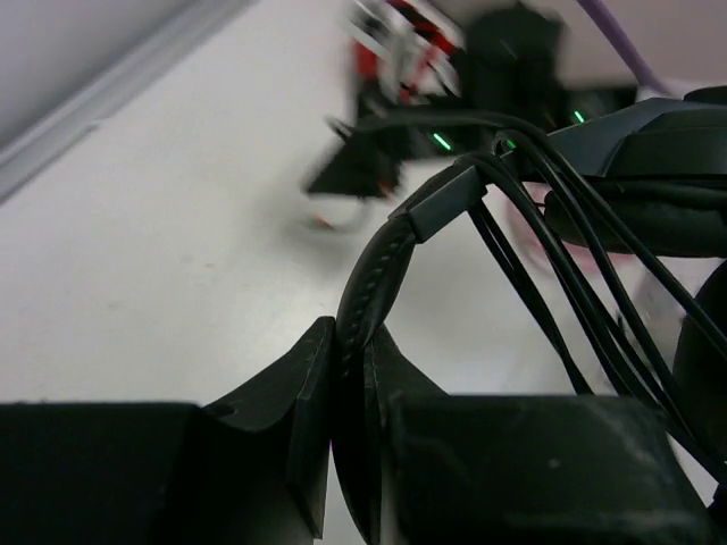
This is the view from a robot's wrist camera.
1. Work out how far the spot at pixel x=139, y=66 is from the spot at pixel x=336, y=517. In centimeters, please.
59.2
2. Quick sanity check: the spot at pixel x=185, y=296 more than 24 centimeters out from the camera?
yep
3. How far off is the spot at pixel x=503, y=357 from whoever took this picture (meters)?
0.562
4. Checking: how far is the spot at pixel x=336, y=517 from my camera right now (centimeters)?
46.8
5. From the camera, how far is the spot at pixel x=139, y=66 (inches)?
22.1
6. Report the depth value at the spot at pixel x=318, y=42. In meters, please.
0.627
